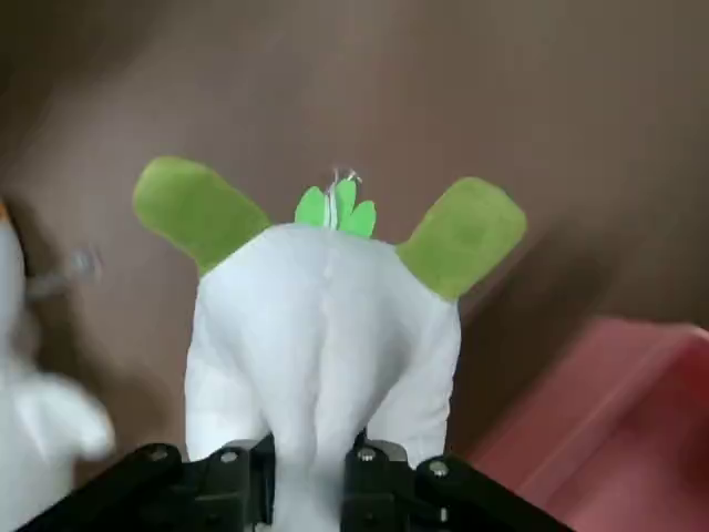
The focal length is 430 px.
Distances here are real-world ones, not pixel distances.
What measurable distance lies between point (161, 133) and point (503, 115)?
0.281 metres

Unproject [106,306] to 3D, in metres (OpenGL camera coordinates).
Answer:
(-0.206, -0.032, -0.353)

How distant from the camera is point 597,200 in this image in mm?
347

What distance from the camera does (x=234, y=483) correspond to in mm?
97

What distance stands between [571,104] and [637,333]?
188 mm

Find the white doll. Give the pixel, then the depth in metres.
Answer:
(321, 355), 0.139 metres

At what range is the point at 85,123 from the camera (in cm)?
35.3

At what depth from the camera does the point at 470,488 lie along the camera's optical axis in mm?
97

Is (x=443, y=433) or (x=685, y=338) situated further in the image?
(x=685, y=338)

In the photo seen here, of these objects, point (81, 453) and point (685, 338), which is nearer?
point (685, 338)

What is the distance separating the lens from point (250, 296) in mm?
149

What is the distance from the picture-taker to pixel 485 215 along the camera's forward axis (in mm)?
168

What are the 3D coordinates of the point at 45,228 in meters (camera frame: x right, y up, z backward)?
(-0.258, 0.032, -0.353)

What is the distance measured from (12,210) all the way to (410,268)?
36.0cm

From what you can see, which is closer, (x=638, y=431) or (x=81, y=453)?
(x=81, y=453)

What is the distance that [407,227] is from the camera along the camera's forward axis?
349 millimetres

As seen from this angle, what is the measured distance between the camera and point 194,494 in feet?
0.310

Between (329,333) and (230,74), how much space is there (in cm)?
29.2
